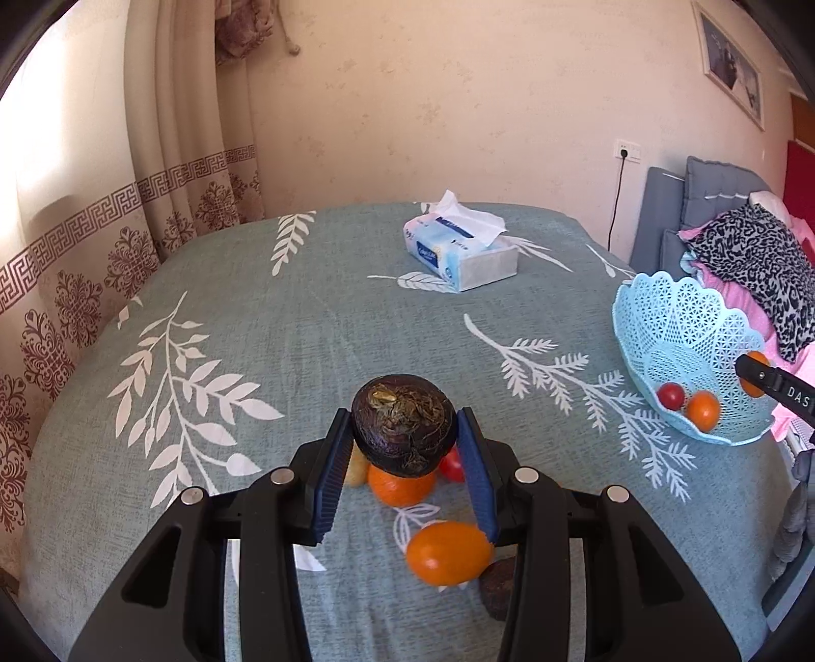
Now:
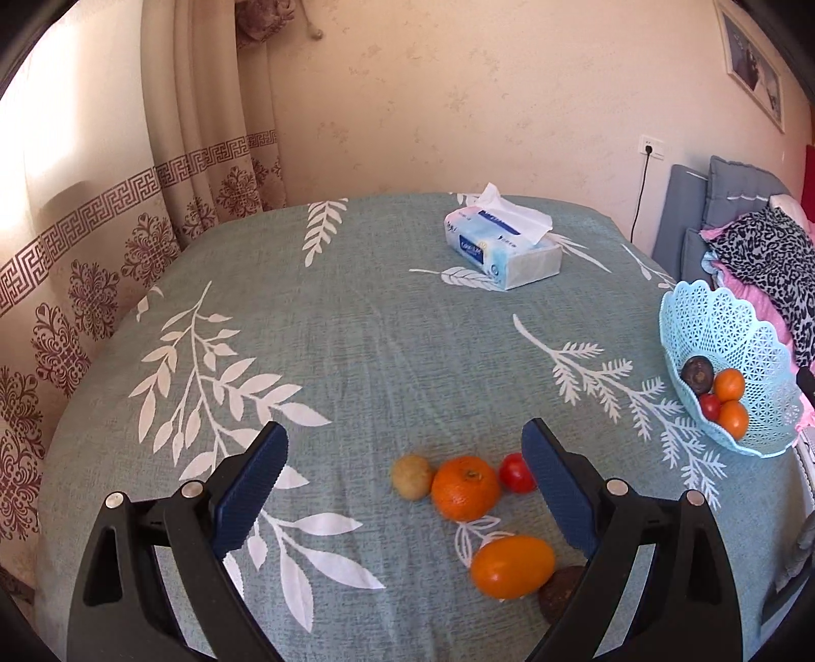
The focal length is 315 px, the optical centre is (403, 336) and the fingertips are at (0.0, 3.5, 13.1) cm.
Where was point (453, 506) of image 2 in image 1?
[386, 492]
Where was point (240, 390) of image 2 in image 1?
[206, 389]
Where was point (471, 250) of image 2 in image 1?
[427, 255]
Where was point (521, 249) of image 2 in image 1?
[473, 251]
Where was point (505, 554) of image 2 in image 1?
[440, 542]
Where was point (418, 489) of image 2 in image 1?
[356, 476]
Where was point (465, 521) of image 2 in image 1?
[402, 508]
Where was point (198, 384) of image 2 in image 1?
[170, 384]
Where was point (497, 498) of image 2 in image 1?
[434, 487]
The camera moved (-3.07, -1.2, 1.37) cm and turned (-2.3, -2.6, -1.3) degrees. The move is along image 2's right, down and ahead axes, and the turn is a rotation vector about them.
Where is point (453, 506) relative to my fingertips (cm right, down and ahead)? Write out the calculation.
Same point in image 1: (386, 492)
Lens distortion: too large to triangulate
Depth by eye ~ 14.7 cm
Right of the camera ~ 2.6 cm
Down from the camera ~ 9.0 cm
Offset = (right, down, depth) - fingertips = (2.6, 9.0, 14.7) - (0.0, 3.5, 13.1) = (2.6, 5.5, 1.6) cm
Between the fingers? no
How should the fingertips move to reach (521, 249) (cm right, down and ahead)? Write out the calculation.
Same point in image 1: (473, 251)
Lens distortion: too large to triangulate
Depth by eye ~ 30.0 cm
Right of the camera ~ 12.2 cm
Down from the camera ~ -9.0 cm
Offset = (right, down, depth) - fingertips = (12.2, -9.0, 30.0) - (0.0, 3.5, 13.1) = (12.2, -12.5, 16.9) cm
Between the fingers? no
